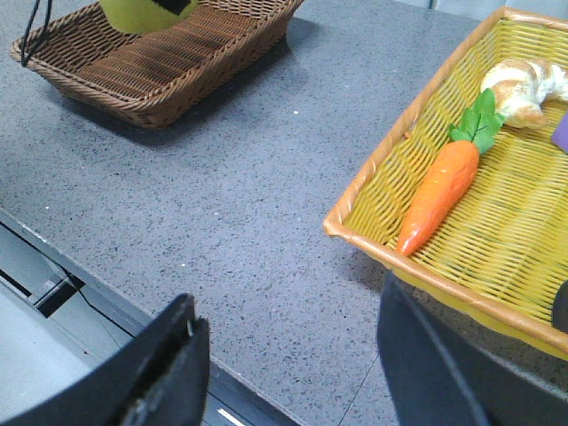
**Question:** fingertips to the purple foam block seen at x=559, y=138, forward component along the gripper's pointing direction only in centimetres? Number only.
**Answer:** 33.9

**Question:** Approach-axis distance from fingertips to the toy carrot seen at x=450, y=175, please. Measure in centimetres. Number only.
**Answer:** 27.4

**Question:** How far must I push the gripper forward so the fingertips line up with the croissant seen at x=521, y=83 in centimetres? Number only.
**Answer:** 35.9

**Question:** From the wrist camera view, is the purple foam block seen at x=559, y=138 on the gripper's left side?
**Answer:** no

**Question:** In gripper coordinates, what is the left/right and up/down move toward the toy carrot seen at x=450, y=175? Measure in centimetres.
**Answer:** right 14.4, down 4.2

